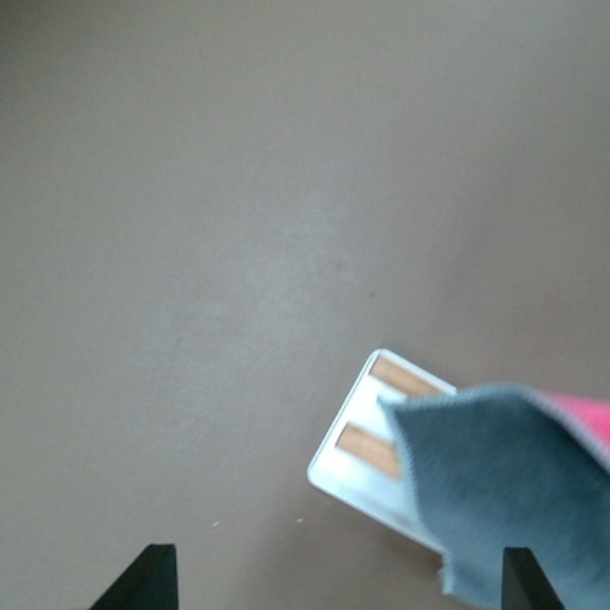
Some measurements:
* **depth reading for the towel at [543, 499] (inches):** 11.8
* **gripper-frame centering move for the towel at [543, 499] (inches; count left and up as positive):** [-4.0, -1.3]
